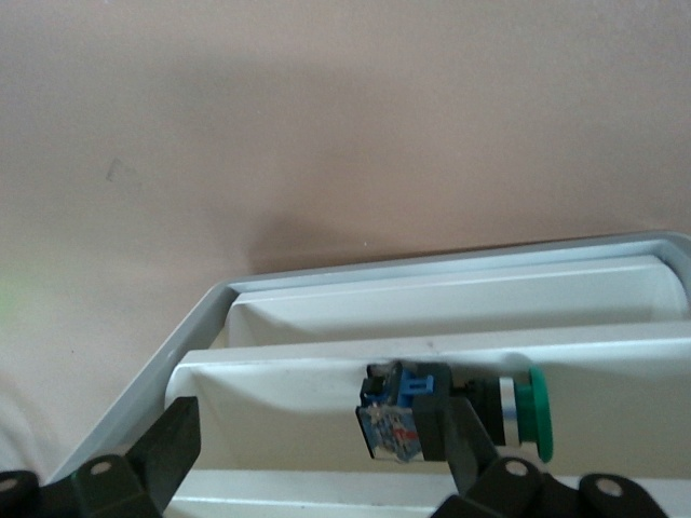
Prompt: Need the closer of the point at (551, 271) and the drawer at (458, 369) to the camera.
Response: The drawer at (458, 369)

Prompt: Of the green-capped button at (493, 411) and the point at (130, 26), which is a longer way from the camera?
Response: The point at (130, 26)

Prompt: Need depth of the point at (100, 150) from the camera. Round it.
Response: 0.28 m

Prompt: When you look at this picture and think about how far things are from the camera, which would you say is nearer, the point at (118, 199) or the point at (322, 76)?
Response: The point at (322, 76)

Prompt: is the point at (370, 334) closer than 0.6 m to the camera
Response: Yes

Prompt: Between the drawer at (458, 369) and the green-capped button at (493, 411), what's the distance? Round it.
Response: 0.02 m

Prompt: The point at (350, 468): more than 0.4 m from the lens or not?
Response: No

